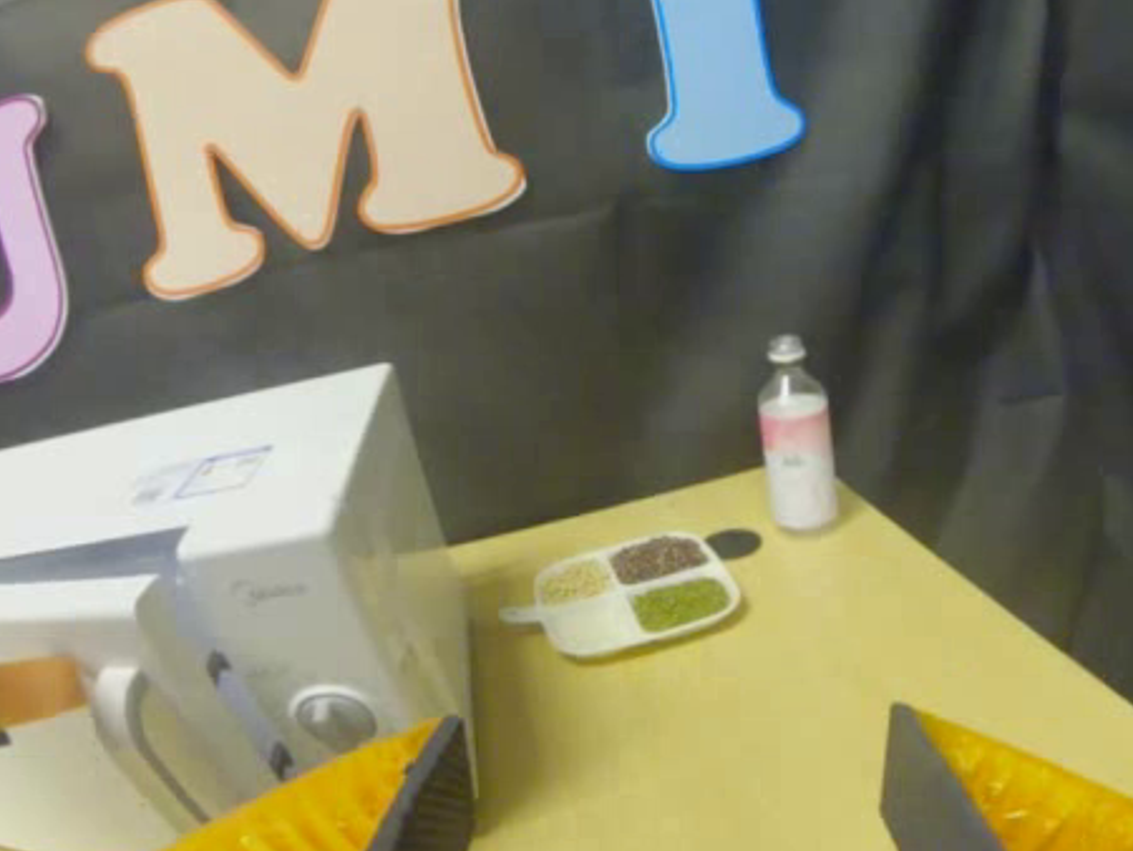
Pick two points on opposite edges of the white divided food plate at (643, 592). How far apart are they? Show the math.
Actual size ≈ 17.8 cm
Edge pixels: (519, 623), (726, 569)
Size in pixels = sqrt((726 - 519)^2 + (623 - 569)^2) = 214 px
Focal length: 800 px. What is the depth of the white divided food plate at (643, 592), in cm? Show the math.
Depth = focal length * actual size / size in pixels = 800 * 17.8 / 214 = 66.5 cm
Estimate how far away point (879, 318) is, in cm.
81.8
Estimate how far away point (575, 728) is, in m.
0.50
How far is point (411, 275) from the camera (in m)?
0.69
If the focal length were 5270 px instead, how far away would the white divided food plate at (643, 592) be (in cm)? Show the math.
Depth = focal length * actual size / size in pixels = 5270 * 17.8 / 214 = 438.3 cm
